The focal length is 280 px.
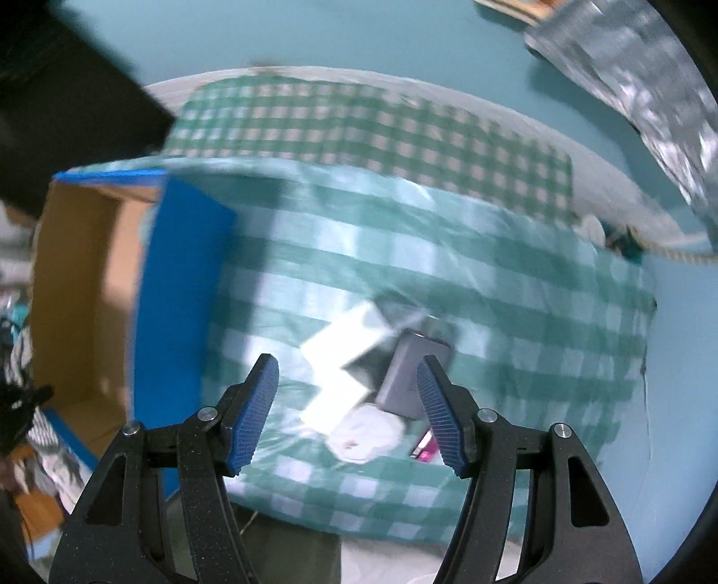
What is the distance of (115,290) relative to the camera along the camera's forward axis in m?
0.255

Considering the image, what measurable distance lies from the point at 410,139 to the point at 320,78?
29.0 centimetres

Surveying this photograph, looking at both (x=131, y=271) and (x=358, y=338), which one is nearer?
(x=358, y=338)

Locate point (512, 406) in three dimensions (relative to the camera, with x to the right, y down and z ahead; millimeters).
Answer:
(159, 112, 217)

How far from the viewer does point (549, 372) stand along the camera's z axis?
0.704 ft

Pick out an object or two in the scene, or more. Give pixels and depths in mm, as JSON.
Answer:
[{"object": "checked cloth", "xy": [494, 292], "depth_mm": 223}]

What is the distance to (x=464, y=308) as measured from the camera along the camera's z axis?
22.5 centimetres

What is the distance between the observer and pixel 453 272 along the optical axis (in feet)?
0.744

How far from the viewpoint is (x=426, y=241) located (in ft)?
0.750

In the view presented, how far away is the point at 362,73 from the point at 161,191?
618mm

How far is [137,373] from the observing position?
14.4 centimetres

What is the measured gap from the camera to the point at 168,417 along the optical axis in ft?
0.608

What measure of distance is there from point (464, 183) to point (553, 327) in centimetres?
44.2

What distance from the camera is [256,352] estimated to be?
240 millimetres

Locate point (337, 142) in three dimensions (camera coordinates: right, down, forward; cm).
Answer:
(-2.2, -33.0, 55.6)

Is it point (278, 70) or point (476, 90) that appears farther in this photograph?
point (278, 70)

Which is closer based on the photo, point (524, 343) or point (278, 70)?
point (524, 343)

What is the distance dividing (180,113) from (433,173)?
0.748 metres
